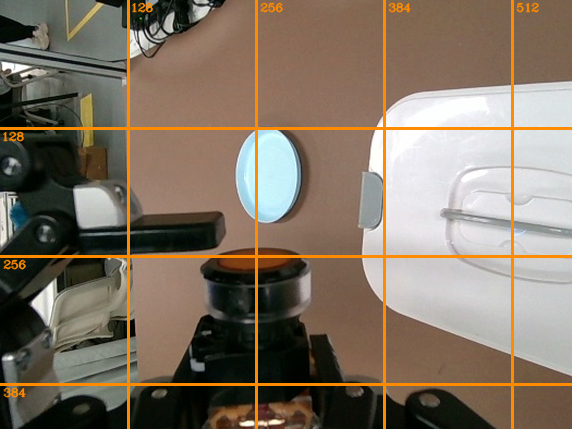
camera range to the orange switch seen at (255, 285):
12.3 cm
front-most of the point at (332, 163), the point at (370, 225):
the point at (370, 225)
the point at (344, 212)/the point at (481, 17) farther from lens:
the point at (344, 212)
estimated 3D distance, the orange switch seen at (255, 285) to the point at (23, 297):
7.7 cm
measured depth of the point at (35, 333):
14.0 cm
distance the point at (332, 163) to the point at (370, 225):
25.5 cm
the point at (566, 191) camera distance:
33.7 cm
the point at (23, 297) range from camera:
13.6 cm
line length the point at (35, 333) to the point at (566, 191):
37.2 cm
